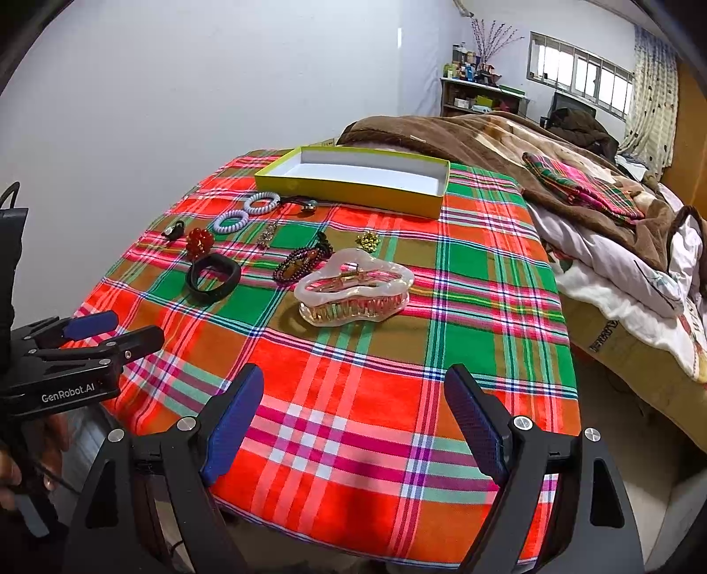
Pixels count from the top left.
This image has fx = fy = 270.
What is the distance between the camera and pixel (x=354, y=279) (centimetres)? approx. 20.8 cm
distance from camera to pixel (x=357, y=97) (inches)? approx. 48.6 in
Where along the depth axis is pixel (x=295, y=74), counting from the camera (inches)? approx. 35.4 in
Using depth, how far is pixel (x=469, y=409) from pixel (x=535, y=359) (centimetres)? approx. 14.6 cm
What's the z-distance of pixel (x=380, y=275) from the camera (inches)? approx. 8.1 in
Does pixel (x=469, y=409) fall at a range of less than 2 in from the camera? no
